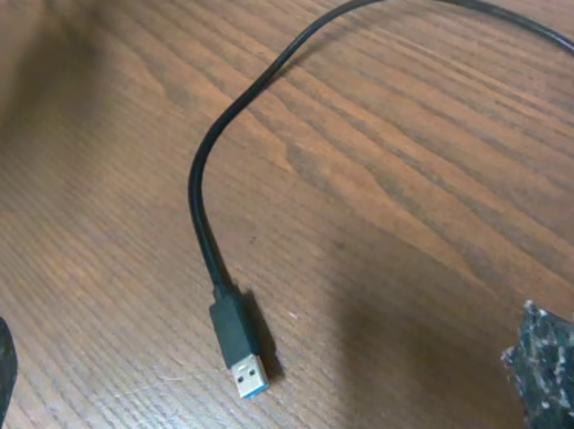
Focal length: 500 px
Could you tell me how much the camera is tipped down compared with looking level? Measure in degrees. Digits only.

65

